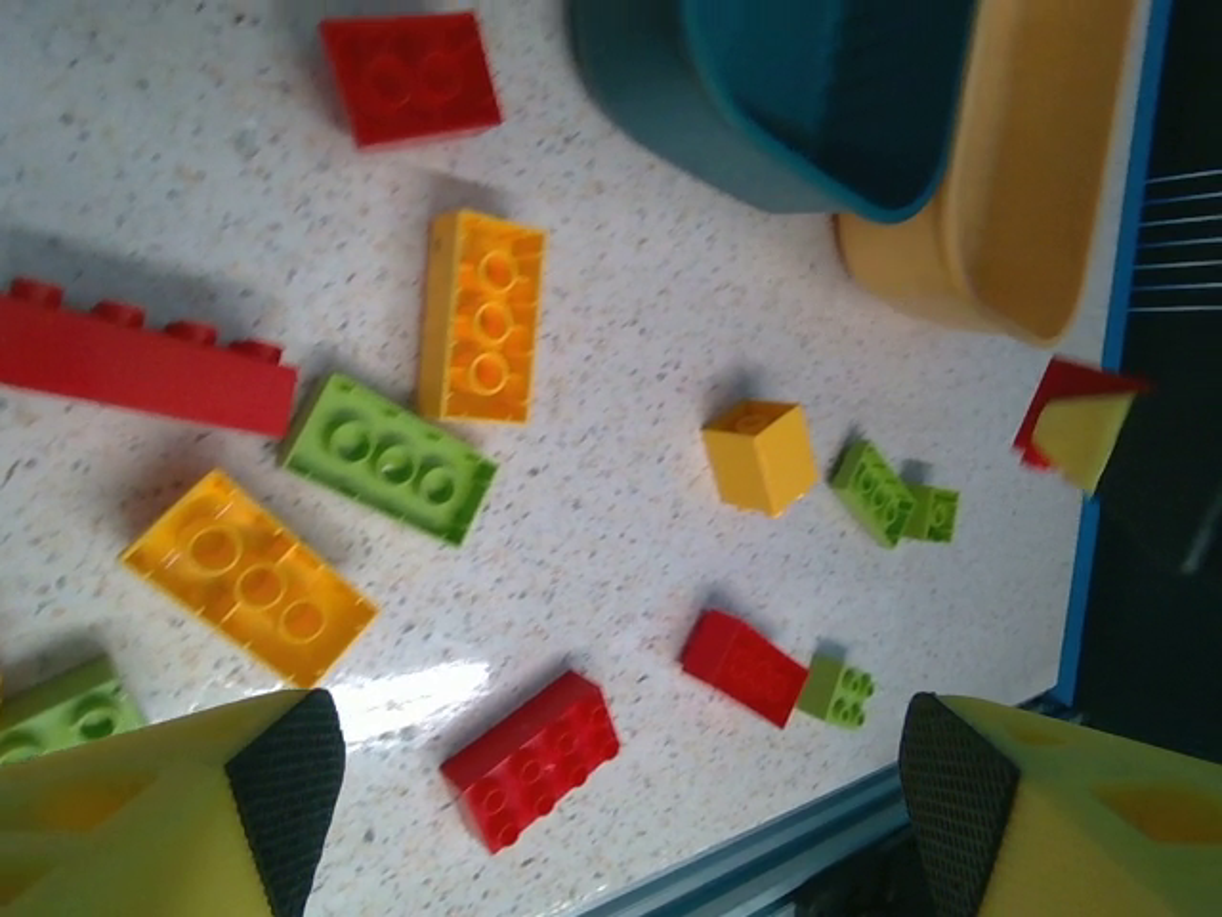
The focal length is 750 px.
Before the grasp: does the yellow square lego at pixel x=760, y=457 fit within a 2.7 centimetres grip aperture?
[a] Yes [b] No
[b]
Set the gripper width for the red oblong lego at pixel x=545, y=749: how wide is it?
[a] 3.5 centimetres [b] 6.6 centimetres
[a]
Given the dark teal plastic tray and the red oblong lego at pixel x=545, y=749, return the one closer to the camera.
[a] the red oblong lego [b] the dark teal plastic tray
[a]
